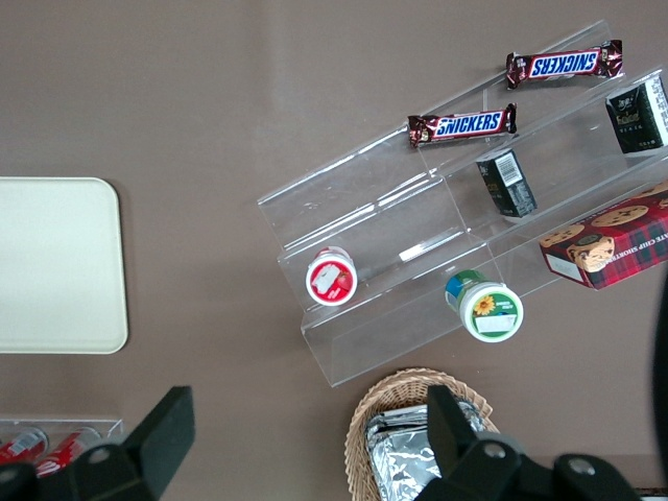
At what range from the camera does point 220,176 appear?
0.566 m

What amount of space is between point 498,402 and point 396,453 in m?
0.187

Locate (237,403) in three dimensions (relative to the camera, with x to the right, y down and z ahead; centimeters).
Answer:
(-15.4, 23.4, 62.2)

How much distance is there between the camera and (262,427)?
24.71 inches

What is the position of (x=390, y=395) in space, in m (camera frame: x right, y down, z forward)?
(0.073, 0.214, 0.601)

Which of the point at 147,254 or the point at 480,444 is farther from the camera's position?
the point at 147,254

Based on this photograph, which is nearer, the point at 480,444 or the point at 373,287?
the point at 480,444

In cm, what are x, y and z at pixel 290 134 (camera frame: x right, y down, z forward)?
(-6.7, -15.2, 55.6)

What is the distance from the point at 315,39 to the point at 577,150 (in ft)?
1.227

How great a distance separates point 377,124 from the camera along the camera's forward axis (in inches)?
21.68

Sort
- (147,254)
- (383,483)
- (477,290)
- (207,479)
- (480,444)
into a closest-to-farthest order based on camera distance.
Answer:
(480,444) < (477,290) < (383,483) < (147,254) < (207,479)

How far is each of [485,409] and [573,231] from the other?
0.955 feet

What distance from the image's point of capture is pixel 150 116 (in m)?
0.556

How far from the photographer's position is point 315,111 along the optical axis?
55.1 cm

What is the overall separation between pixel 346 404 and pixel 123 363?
33.6 cm

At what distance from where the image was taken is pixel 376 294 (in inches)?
20.59

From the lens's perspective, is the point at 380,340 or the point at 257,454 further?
the point at 257,454

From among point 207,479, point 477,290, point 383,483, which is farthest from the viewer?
point 207,479

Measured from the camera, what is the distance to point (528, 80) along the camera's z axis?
1.716 ft

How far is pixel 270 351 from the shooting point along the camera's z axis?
0.608m

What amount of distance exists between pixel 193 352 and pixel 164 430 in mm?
529

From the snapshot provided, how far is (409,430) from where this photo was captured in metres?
0.540

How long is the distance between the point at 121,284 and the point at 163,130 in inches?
8.87
